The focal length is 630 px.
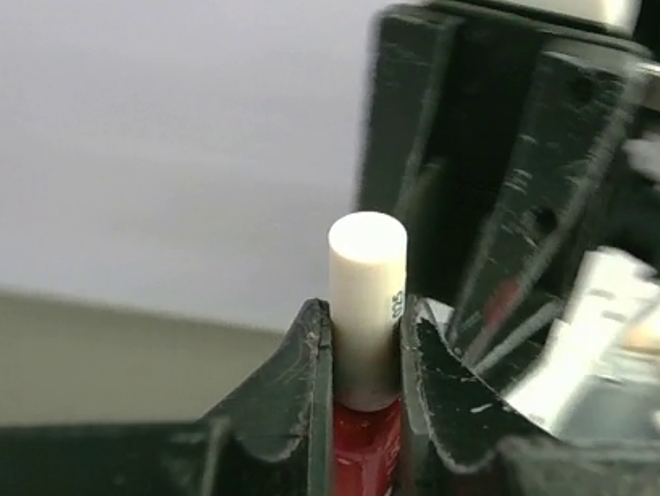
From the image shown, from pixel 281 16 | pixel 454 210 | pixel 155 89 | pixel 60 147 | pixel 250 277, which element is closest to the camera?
pixel 454 210

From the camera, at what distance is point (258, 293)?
800 millimetres

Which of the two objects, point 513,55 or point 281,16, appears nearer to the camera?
point 513,55

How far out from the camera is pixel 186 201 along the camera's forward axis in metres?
0.73

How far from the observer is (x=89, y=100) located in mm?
675

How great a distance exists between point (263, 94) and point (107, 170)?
203 millimetres

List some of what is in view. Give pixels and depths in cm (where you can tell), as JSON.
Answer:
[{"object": "white cap", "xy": [367, 281], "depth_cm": 11.4}, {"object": "red glass", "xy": [367, 456]}]

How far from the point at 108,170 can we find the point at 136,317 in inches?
7.18

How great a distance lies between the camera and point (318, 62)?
2.093ft

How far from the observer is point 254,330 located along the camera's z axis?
2.613 ft

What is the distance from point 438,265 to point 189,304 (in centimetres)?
65.9

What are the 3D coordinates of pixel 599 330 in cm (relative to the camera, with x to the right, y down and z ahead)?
(21.0, 6.4, 48.0)

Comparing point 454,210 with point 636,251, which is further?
point 636,251

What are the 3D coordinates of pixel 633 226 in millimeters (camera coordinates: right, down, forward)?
(230, -16, 464)

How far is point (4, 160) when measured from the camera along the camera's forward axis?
720mm

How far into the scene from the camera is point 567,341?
483 mm

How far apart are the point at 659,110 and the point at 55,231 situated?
686mm

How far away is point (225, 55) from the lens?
640mm
